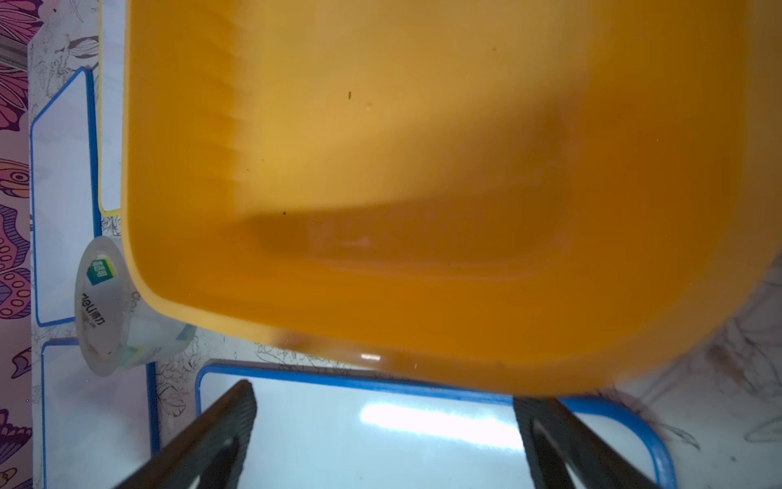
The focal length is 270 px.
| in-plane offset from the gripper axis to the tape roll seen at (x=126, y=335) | left by 19.2 centimetres / down by 6.2 centimetres |
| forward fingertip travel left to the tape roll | 8.8 centimetres |
